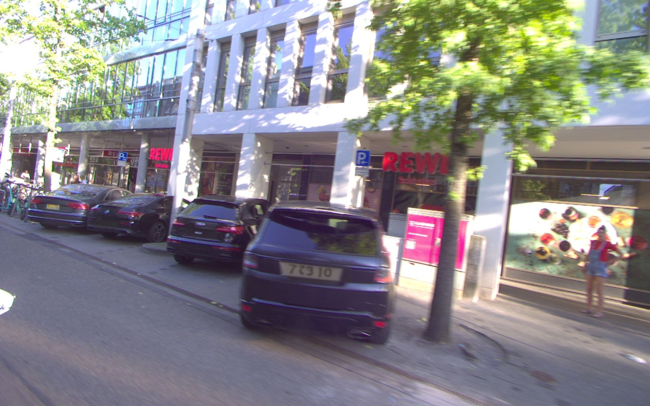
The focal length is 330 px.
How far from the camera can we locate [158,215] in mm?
9808

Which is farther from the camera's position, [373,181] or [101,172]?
[101,172]

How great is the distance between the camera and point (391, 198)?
42.0ft

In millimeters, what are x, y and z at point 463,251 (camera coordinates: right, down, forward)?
(2913, 798, 7106)

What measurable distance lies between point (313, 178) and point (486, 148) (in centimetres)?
842

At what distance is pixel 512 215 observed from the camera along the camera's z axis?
10.6 meters

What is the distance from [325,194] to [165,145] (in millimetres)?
10510

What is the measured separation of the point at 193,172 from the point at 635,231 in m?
15.3

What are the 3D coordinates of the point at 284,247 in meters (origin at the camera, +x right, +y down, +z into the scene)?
(-0.46, 0.37, 3.65)

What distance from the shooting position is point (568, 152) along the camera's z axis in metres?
9.18

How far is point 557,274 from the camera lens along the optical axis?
991 cm

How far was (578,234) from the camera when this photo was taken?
31.9ft

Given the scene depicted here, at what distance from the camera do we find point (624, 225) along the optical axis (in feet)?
30.2

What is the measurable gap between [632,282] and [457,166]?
8089 millimetres

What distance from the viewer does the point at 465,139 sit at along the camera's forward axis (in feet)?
15.5

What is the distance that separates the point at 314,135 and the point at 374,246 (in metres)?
7.54

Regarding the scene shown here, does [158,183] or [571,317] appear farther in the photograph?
[158,183]

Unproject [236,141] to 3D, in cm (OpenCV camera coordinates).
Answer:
(-370, -277, 1367)

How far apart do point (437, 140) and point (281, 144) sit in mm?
8749

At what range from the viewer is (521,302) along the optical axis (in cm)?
767

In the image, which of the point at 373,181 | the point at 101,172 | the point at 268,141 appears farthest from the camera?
the point at 101,172

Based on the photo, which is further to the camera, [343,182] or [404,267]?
[343,182]

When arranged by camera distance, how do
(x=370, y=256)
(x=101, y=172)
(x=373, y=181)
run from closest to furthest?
(x=370, y=256), (x=373, y=181), (x=101, y=172)
